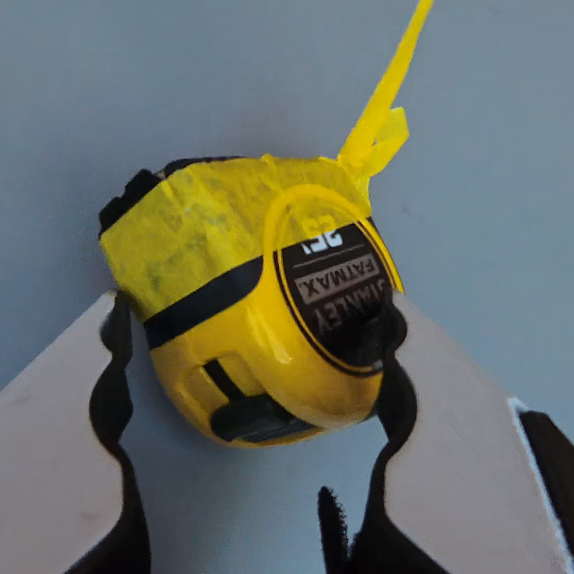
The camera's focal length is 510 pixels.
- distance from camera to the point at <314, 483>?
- about 18.1cm
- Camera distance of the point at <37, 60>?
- about 19.3cm
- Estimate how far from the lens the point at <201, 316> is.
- about 12.6cm
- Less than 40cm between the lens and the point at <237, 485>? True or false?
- true
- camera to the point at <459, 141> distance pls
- about 25.9cm
